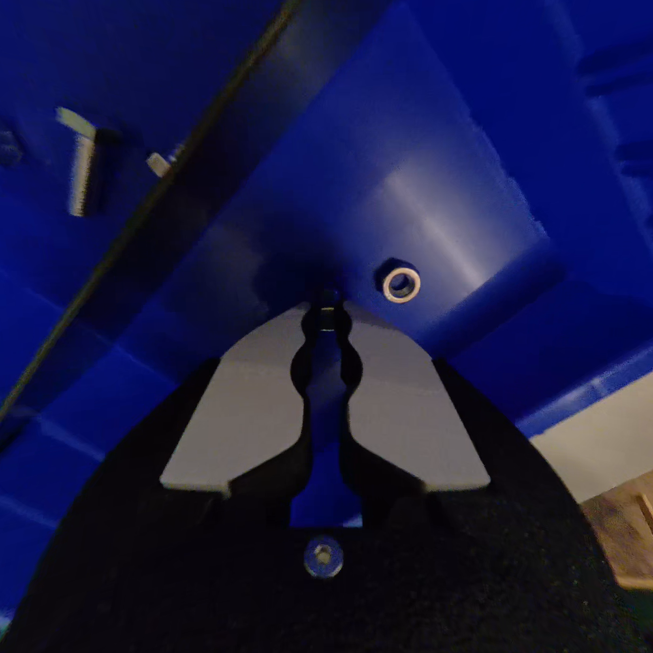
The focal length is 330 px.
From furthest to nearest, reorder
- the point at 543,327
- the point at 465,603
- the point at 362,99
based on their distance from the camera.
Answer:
the point at 543,327 → the point at 362,99 → the point at 465,603

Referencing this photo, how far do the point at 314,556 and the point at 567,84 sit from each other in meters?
0.114

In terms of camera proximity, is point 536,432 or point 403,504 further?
point 536,432

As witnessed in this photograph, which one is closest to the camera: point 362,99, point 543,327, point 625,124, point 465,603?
point 465,603

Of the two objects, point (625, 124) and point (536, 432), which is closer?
point (625, 124)

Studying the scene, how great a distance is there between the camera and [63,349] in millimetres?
91

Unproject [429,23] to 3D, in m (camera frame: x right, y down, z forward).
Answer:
(0.031, -0.093, 0.103)

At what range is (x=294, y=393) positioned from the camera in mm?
84

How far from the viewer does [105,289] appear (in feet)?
0.483

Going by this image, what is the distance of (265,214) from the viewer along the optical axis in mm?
135

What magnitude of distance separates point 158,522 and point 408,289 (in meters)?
0.124

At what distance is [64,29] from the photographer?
0.348 ft

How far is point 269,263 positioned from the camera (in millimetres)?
144

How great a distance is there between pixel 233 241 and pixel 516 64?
4.26 inches

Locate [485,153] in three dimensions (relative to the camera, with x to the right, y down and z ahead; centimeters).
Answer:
(6.1, -6.6, 12.6)

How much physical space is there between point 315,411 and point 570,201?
147mm

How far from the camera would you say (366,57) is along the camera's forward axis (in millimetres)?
111

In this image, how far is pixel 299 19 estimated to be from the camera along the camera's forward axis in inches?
3.91

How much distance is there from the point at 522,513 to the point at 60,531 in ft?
0.268

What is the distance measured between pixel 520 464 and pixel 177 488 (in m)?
0.070

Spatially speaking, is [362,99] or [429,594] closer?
[429,594]

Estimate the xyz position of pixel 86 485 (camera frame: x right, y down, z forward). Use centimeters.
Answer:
(-4.7, 3.1, 6.3)

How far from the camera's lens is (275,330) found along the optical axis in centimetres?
11.0
